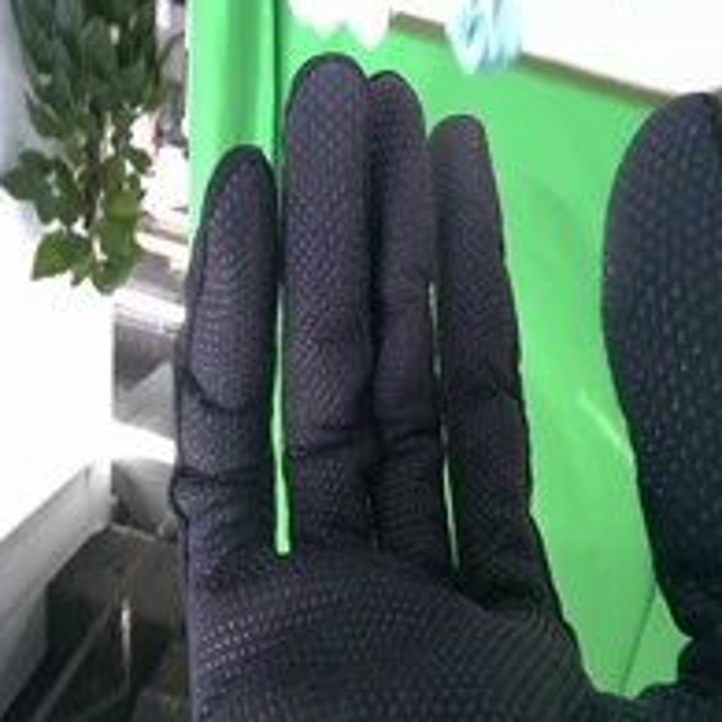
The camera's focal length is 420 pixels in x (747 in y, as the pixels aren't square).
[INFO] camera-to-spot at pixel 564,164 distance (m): 1.09
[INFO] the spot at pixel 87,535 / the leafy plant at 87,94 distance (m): 1.80
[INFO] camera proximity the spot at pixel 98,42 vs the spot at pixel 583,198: spot at pixel 583,198
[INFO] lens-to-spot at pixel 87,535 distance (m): 3.14
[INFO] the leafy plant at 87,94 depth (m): 2.38
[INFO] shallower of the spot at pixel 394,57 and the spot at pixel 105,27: spot at pixel 394,57
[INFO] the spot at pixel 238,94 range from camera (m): 1.22
